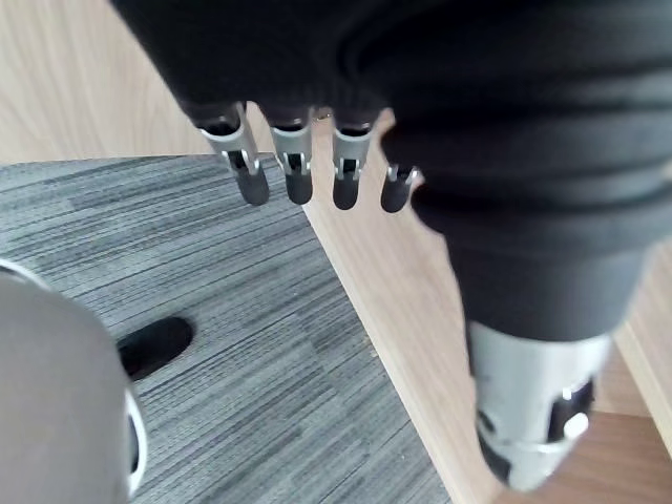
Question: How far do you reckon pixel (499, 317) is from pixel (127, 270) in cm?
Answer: 59.2 centimetres.

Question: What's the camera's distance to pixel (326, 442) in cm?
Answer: 58.4 centimetres.

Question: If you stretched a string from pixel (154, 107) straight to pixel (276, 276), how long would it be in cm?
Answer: 32.6 centimetres.

